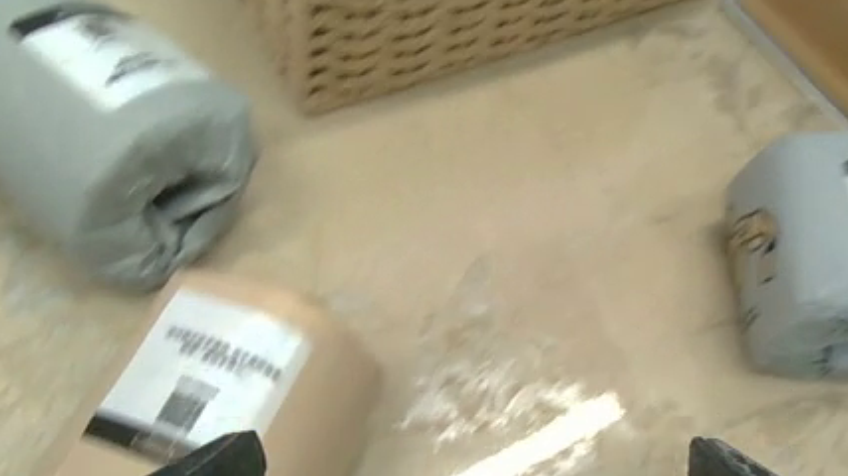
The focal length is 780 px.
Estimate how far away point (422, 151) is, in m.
0.486
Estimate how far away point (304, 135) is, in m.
0.472
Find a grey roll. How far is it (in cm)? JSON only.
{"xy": [98, 127], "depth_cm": 33.1}
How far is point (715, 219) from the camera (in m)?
0.512
